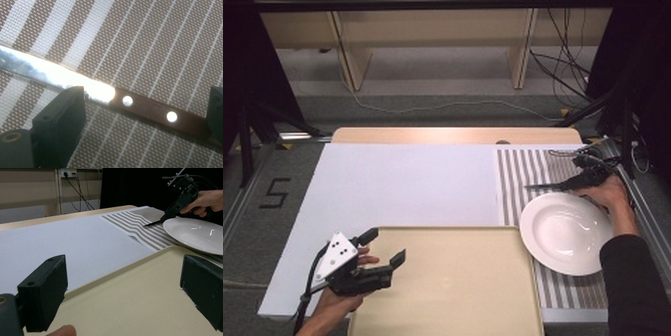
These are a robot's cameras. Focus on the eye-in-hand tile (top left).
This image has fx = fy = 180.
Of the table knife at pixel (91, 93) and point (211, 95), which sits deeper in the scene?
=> The table knife at pixel (91, 93).
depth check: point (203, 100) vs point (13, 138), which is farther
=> Point (203, 100).
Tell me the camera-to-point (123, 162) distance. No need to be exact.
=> Approximately 0.11 m.
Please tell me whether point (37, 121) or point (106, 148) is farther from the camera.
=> Point (106, 148).
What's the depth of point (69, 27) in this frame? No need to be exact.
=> Approximately 0.12 m.
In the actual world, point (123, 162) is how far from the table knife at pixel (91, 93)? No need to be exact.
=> Approximately 0.05 m.
